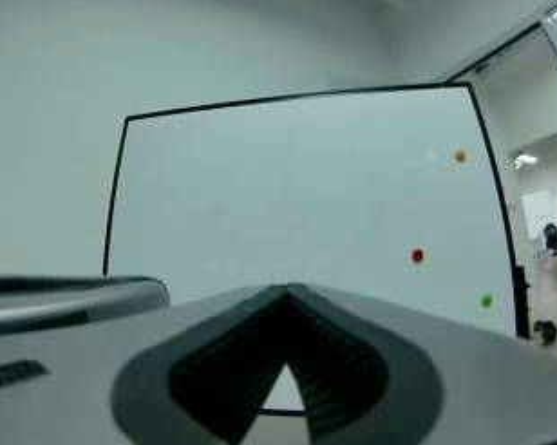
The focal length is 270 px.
I want to know how far the orange magnet at <460, 158> is from the camera. Report lengths in centimeters. Tell me briefly.
=> About 66.6 centimeters from the camera.
I want to know how far the green magnet at <487, 301> is from the camera. Report lengths in centimeters. Tell me briefly.
=> About 62.1 centimeters from the camera.
I want to know how far the red magnet at <416, 257> is from the camera. Report lengths in centimeters. Tell me briefly.
=> About 66.5 centimeters from the camera.
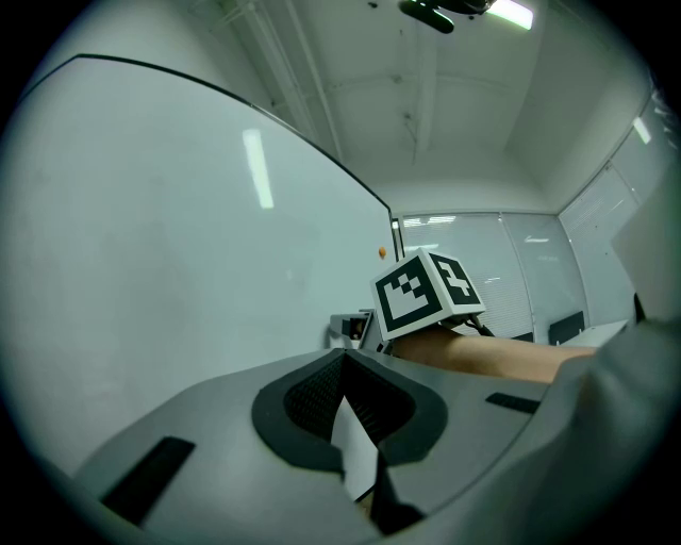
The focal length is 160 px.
I want to know how far the surface at <235, 285> is from the camera. Report lengths in centimeters. Tell me briefly.
=> About 17.6 centimeters from the camera.
I want to know how far the surface at <246, 318> is from the camera. Report lengths in centimeters. Tell me briefly.
=> About 17.6 centimeters from the camera.
I want to know how far the orange magnet at <383, 253> is from the camera. Report lengths in centimeters. Tell me briefly.
=> About 46.8 centimeters from the camera.
